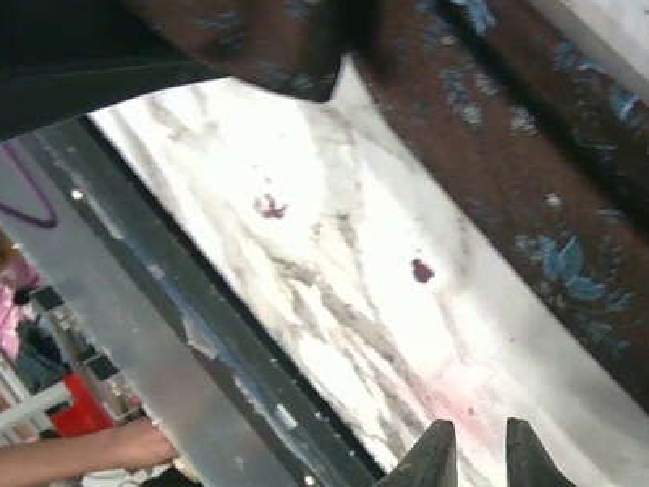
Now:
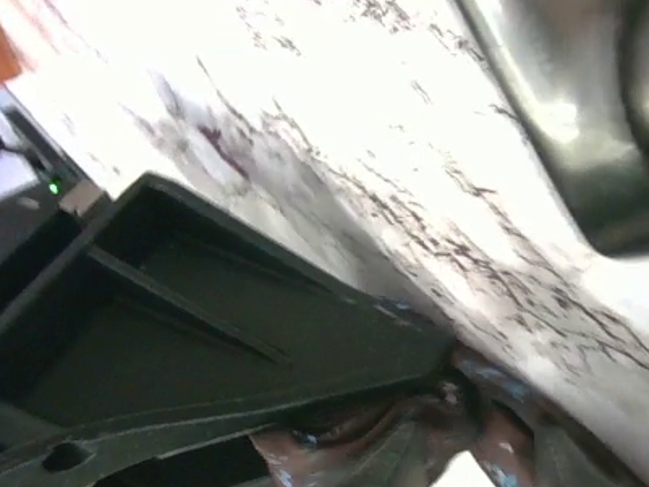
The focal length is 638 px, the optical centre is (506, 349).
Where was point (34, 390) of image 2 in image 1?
out of view
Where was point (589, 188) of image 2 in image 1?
moved
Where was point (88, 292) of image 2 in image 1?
out of view
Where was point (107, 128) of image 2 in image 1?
out of view
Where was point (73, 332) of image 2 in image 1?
out of view
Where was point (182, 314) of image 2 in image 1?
out of view
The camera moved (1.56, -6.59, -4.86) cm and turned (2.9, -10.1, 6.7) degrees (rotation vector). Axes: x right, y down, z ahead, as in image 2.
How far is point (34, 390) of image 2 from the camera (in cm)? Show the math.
Same point in image 1: out of view, so can't triangulate
Depth by eye ≈ 13.1 cm
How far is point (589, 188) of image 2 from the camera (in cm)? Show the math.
Same point in image 1: it moved, so can't triangulate
Depth by eye ≈ 5.6 cm
